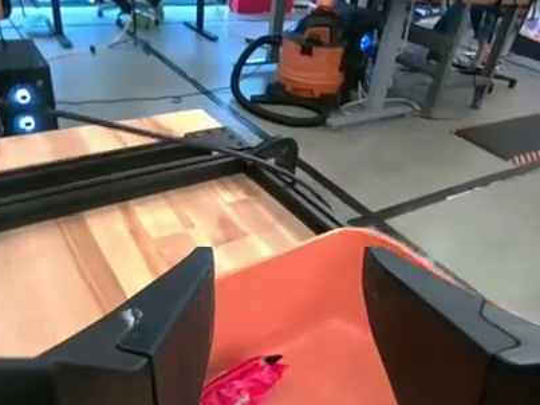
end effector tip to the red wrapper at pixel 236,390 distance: 0.168 metres
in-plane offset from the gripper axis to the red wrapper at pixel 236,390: left: 0.024 metres / down: 0.135 metres
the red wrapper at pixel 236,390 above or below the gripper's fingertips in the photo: below
